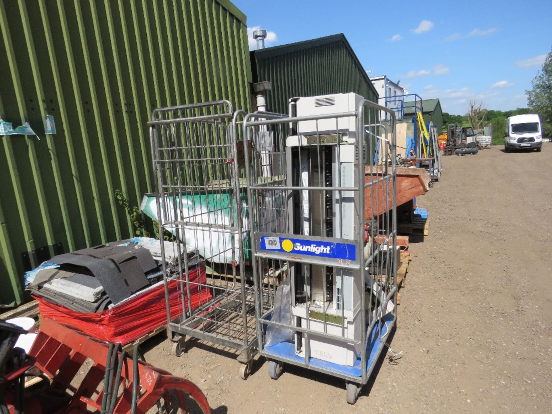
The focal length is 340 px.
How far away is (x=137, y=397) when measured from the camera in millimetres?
1872

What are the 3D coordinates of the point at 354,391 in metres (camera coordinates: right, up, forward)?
(0.66, -1.55, 2.83)

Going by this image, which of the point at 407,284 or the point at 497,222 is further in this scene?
the point at 497,222

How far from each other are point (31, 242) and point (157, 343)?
1887mm

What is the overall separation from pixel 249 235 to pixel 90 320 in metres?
1.93

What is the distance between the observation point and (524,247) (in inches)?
251

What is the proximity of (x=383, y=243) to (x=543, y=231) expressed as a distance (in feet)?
20.5

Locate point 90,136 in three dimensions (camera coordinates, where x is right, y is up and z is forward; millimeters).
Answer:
(-2596, 981, 4703)

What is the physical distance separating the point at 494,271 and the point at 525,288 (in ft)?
1.98

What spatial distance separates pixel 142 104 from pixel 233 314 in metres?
3.71

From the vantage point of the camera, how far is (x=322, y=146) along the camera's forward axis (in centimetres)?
288

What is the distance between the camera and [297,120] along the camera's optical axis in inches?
105

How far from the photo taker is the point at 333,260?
8.63 ft

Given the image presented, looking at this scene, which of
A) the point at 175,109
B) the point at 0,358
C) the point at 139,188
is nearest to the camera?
the point at 0,358

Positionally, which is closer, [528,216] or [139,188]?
[139,188]

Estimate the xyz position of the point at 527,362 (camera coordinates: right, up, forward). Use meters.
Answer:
(2.47, -1.52, 3.29)

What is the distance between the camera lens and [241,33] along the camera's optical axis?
8.05m

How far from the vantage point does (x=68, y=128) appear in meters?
4.37

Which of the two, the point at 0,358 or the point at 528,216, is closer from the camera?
the point at 0,358

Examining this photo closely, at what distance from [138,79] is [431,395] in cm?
578

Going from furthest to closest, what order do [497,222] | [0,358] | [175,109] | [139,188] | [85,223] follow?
[497,222] → [139,188] → [85,223] → [175,109] → [0,358]

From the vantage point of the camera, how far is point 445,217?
9.05 m

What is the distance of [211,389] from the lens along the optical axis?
3170 mm
